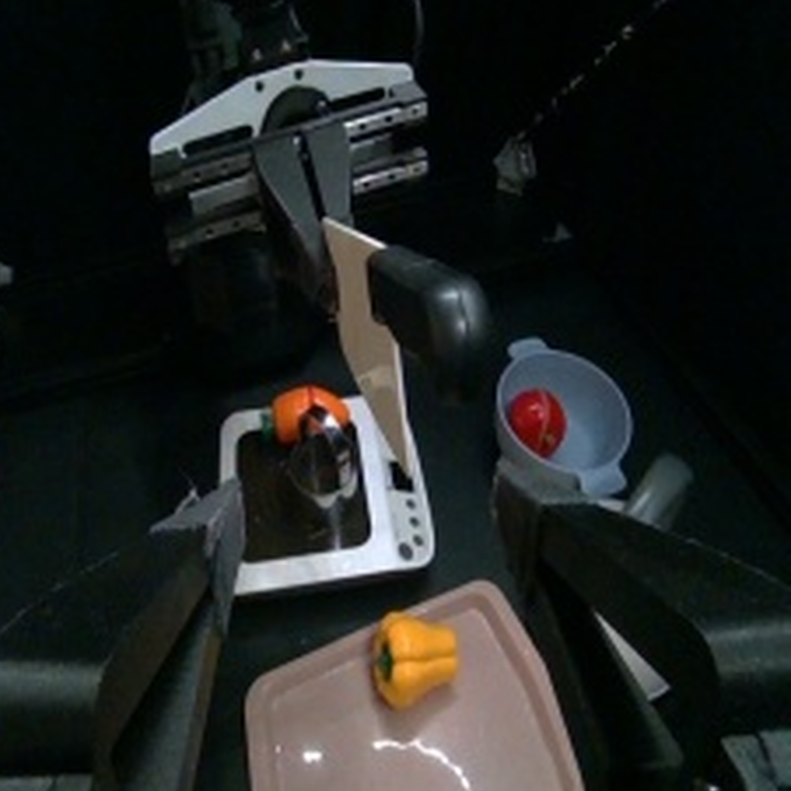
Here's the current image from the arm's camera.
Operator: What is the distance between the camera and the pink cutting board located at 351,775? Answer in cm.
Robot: Approximately 38.3 centimeters.
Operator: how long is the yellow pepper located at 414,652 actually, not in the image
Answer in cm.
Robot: Approximately 6.2 centimeters.
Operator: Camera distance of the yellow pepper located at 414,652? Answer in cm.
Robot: Approximately 38.9 centimeters.
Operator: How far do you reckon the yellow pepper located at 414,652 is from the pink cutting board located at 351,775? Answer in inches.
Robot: Approximately 3.0 inches.
